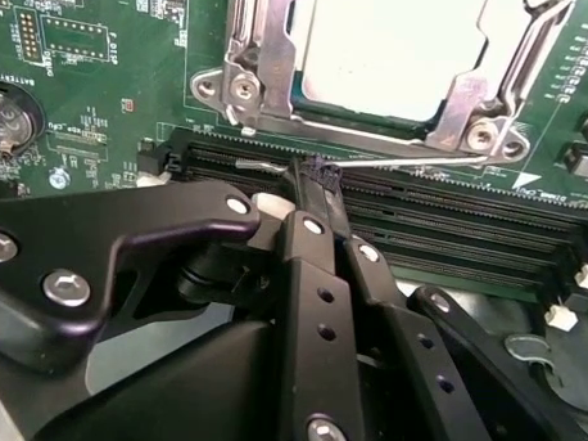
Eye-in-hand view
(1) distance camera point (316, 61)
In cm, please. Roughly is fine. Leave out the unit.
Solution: 14
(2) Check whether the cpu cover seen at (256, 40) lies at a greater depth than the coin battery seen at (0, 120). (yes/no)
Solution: No
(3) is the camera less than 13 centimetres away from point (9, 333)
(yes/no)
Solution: Yes
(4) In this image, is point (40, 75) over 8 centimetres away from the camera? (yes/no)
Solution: Yes
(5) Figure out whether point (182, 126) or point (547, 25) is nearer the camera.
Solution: point (547, 25)
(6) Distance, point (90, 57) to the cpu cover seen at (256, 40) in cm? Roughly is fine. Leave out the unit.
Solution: 5
